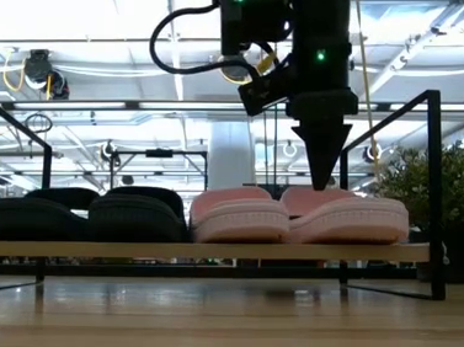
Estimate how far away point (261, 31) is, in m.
0.401
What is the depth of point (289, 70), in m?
0.404
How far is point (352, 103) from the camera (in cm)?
33.5
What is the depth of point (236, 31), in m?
0.401
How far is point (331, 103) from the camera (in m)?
0.339
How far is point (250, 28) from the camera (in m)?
0.399
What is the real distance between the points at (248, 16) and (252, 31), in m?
0.015
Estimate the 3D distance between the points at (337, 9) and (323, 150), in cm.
13.4
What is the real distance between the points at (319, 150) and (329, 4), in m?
0.138
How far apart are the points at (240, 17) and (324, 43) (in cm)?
8.5
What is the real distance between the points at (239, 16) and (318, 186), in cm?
19.1
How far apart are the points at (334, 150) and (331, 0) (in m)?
0.142
